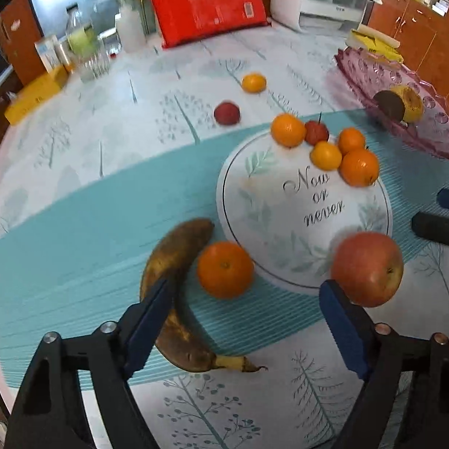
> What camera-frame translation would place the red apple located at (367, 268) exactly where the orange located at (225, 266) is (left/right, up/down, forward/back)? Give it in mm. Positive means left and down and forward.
(+106, -2, +16)
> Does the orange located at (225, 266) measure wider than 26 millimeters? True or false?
True
